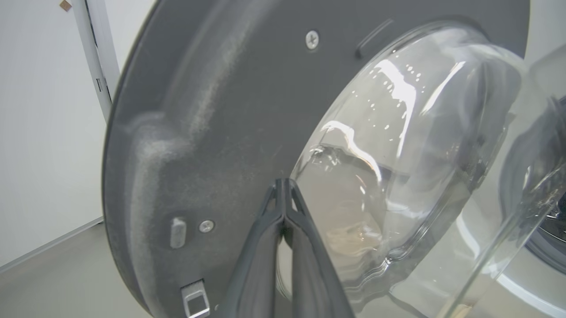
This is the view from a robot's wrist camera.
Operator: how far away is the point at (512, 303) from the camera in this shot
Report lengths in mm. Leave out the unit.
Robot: 364
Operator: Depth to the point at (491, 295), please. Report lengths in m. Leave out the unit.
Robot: 0.386
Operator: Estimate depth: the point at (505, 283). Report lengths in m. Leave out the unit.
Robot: 0.369
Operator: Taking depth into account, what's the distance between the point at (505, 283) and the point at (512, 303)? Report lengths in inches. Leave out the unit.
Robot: 1.5
